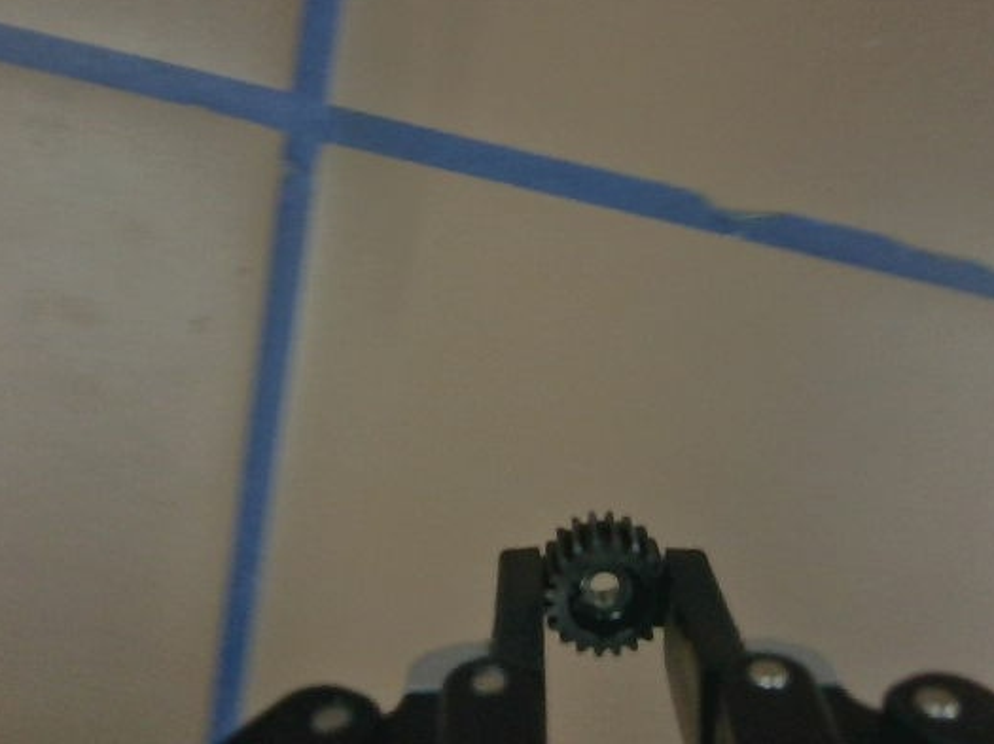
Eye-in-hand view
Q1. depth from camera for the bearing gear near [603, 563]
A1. approx. 14.8cm

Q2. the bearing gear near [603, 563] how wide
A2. approx. 1.9cm

